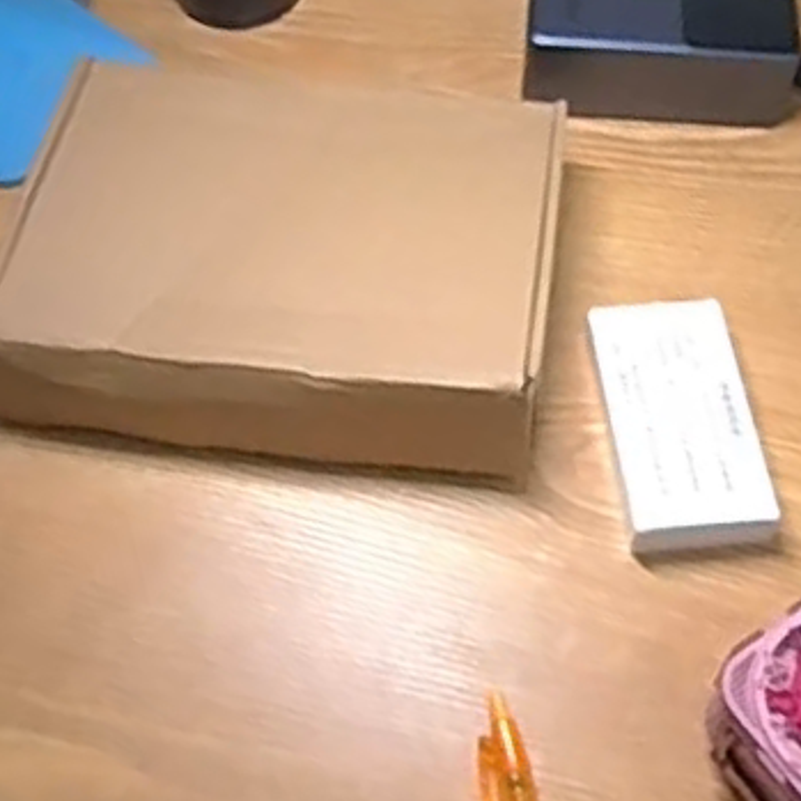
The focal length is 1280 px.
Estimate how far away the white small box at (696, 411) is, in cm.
52.0
